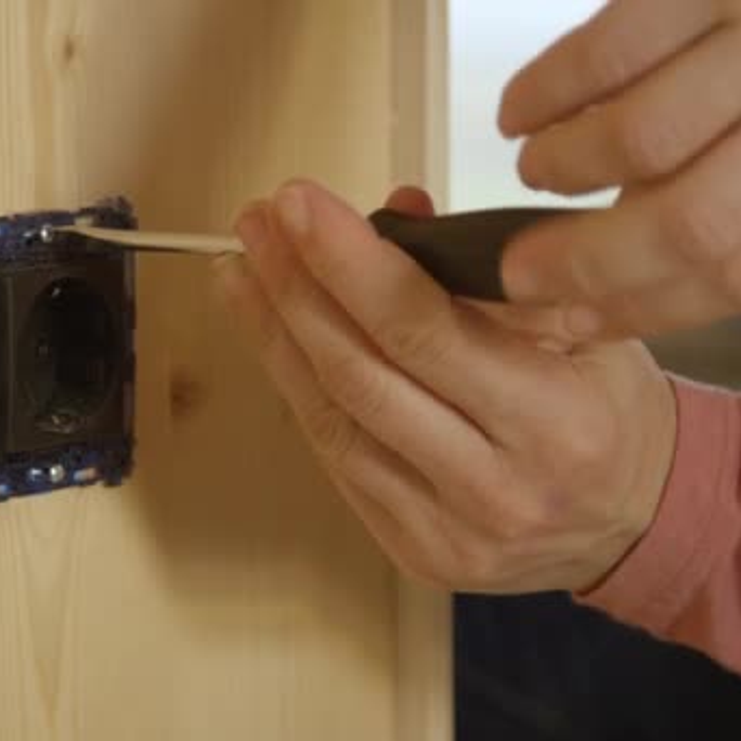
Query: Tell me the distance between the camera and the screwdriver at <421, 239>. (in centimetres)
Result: roughly 49.5 centimeters
